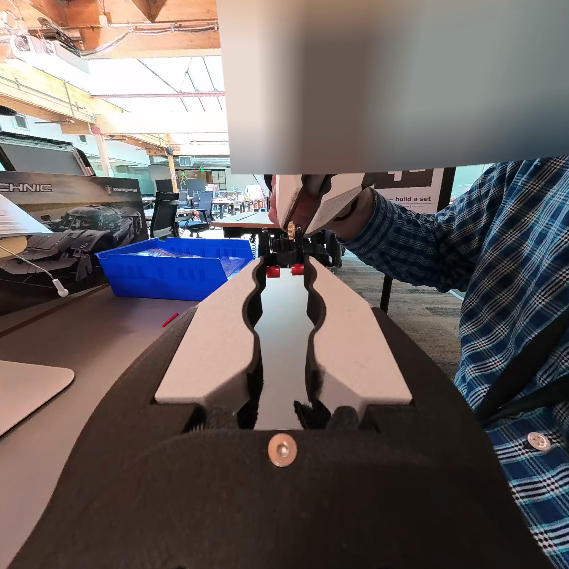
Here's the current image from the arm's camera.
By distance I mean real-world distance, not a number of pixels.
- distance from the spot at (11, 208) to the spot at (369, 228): 20 inches
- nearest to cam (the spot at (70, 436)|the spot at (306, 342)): the spot at (70, 436)
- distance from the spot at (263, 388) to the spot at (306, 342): 4 inches
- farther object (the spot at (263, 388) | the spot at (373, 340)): the spot at (263, 388)
